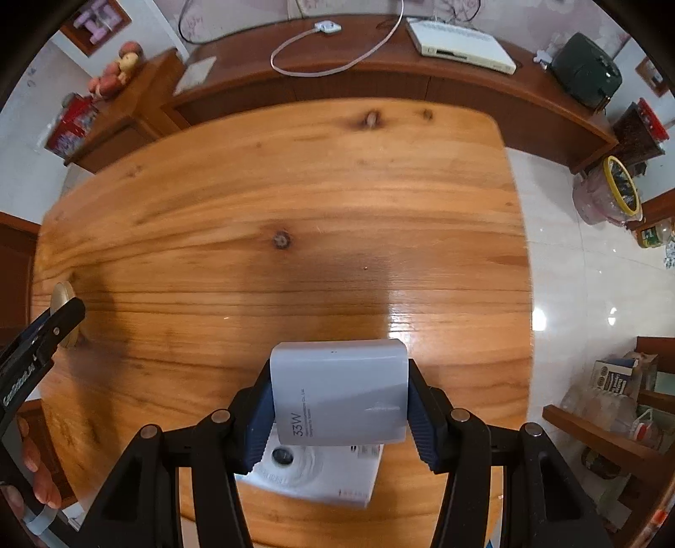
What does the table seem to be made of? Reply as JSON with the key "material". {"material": "wood"}
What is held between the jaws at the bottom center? A white 33W charger
Between the surface at <273, 317> and the point @ <380, 80>, how far is it? 733 mm.
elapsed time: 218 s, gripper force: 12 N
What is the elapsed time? The elapsed time is 218 s.
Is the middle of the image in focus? Yes, the middle of the image is reasonably sharp.
